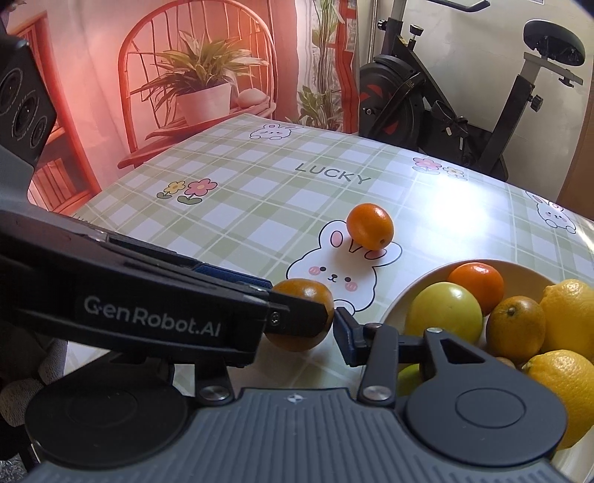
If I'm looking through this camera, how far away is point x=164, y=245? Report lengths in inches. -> around 9.8in
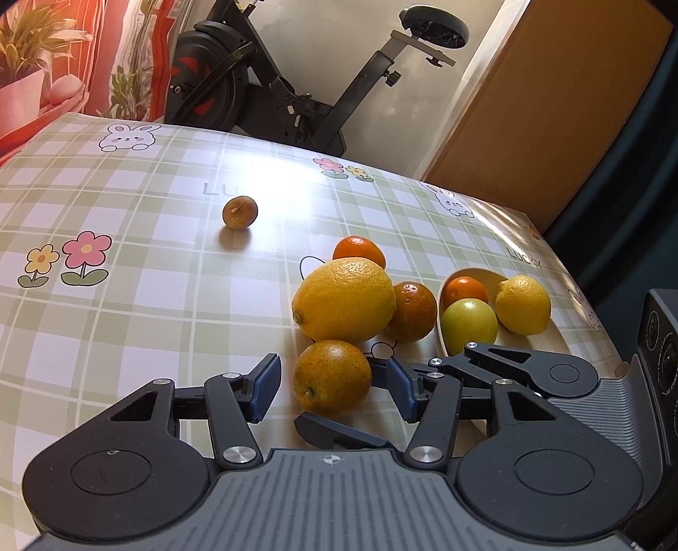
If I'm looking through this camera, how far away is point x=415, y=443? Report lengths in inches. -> around 2.5in
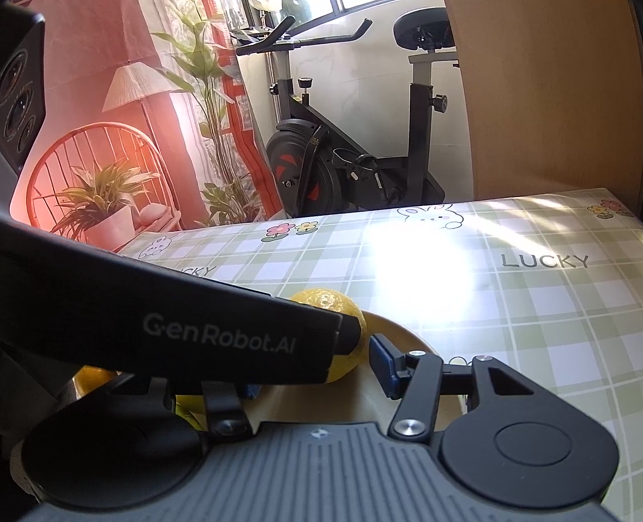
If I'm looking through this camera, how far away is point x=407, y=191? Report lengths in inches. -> around 37.4in
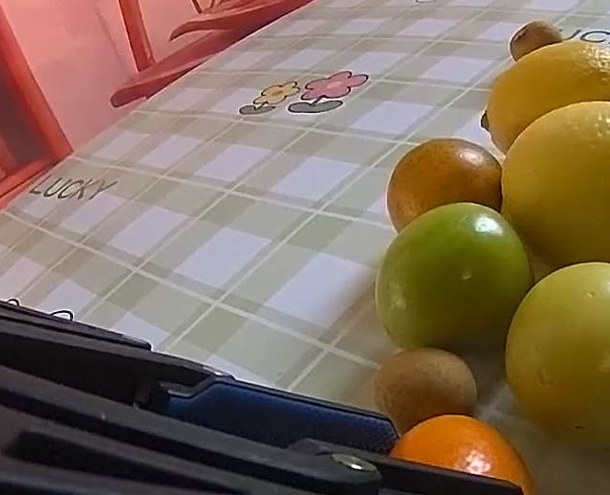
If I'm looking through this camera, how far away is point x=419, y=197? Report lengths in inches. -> around 9.5in
